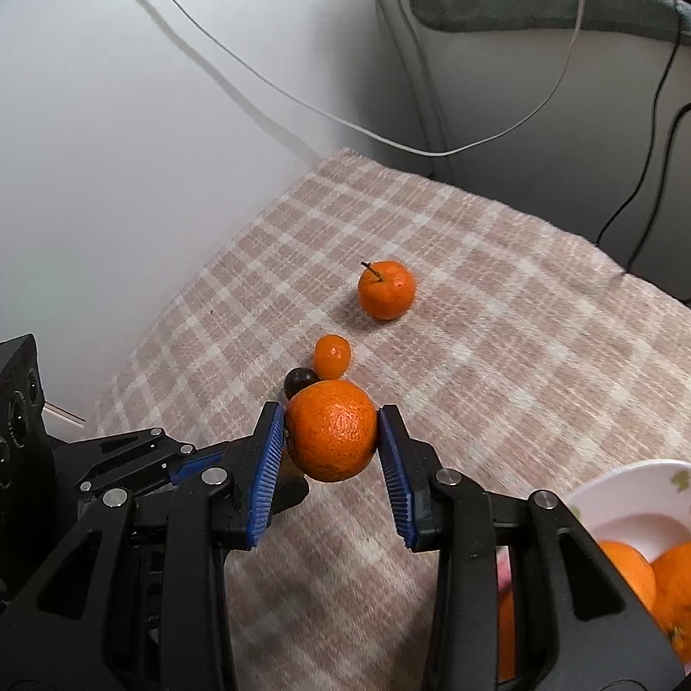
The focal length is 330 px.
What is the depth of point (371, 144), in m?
0.38
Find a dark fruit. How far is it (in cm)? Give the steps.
Pixel: (298, 379)
Edge pixels: (284, 388), (313, 370)
Size in the image = √((313 - 284)² + (388 - 370)²) = 34 px
True size ≈ 2.1 cm
Depth = focal length · true size / size in the image = 330 · 2.1 / 34 = 20.4 cm
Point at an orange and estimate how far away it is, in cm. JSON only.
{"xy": [331, 415], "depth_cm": 10.8}
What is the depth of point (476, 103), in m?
0.30
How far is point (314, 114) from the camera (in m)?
0.31
